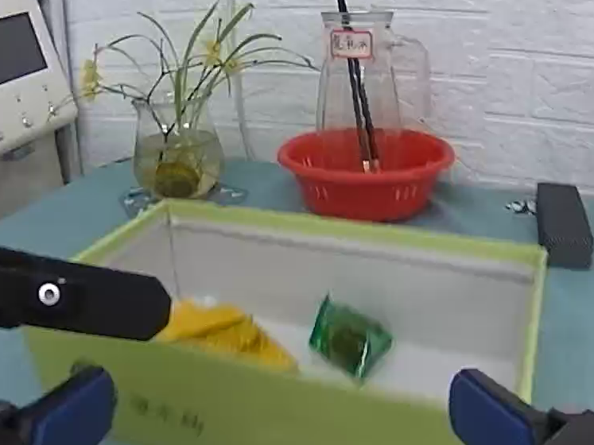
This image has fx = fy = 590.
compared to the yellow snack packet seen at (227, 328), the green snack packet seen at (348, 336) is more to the right in this shot.
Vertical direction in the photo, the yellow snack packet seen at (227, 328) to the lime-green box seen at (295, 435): down.
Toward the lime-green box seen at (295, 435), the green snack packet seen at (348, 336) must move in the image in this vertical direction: down.
